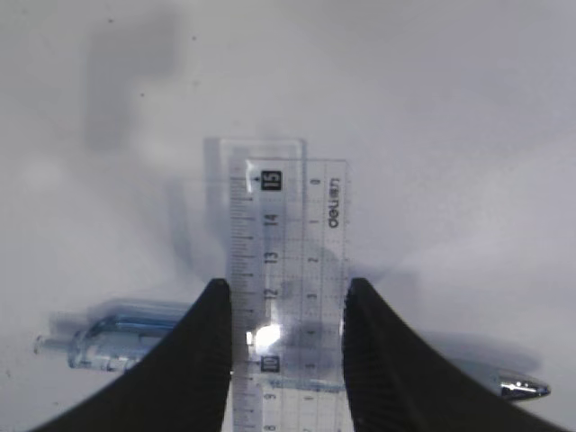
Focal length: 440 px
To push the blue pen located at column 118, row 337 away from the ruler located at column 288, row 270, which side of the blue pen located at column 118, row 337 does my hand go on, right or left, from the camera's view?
right
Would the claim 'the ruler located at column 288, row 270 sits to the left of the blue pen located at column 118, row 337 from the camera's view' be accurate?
no
